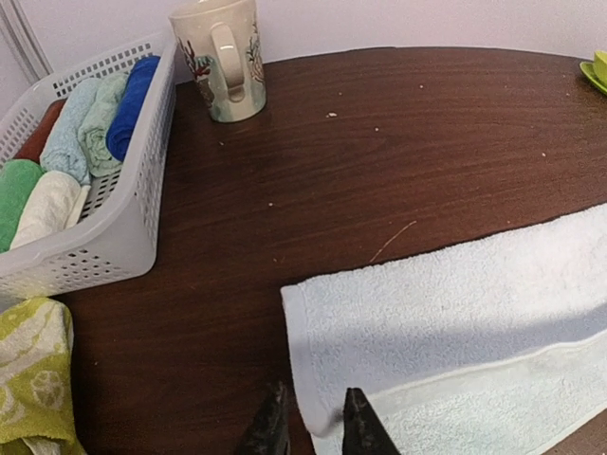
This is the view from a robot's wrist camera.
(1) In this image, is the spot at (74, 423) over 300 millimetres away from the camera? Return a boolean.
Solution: False
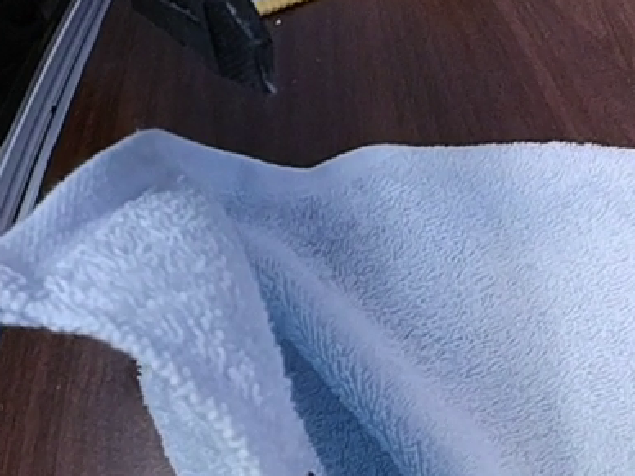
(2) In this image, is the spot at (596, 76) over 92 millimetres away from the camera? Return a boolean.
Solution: True
